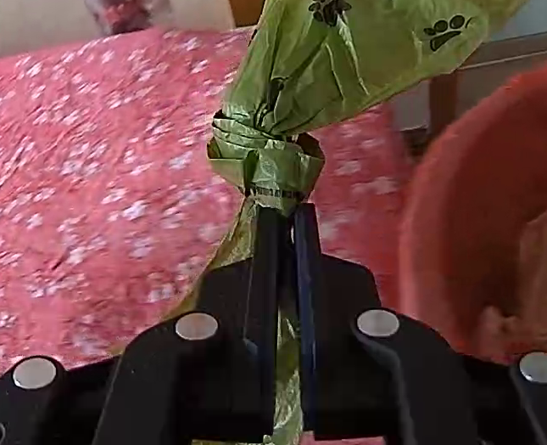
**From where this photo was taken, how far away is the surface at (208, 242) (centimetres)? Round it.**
25 cm.

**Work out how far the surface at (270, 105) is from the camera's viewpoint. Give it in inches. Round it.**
It's 5 in away.

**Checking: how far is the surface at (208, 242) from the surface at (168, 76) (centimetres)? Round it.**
About 15 cm.

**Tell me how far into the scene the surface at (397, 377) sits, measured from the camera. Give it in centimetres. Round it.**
Maybe 7 cm.

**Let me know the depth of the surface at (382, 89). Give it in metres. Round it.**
Close to 0.13 m.

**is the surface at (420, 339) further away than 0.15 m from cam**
Nope

